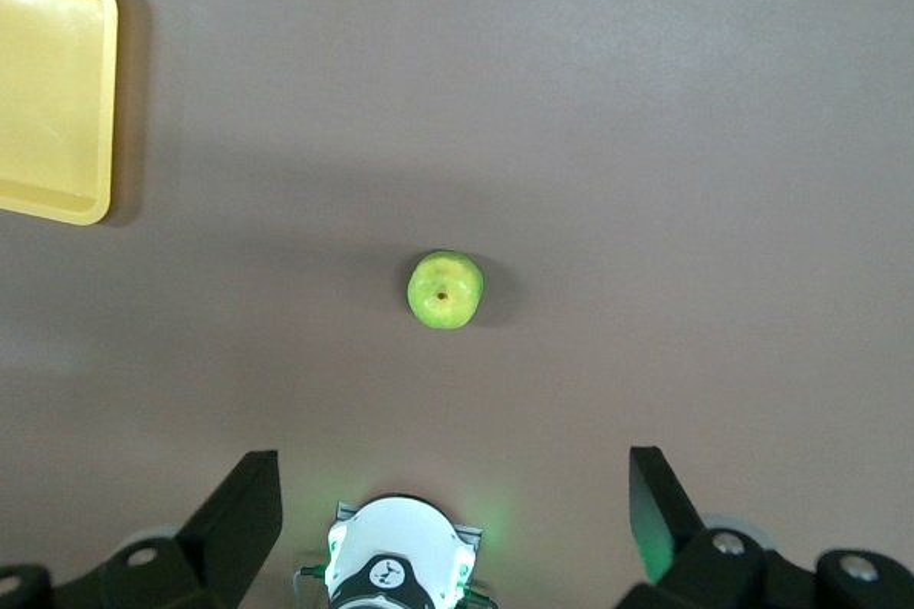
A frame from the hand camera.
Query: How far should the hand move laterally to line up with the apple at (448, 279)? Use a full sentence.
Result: The left-right offset of the apple at (448, 279) with respect to the end effector is 3.1cm left.
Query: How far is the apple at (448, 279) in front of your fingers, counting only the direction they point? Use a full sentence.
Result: The axial distance from the jaws to the apple at (448, 279) is 43.8cm.
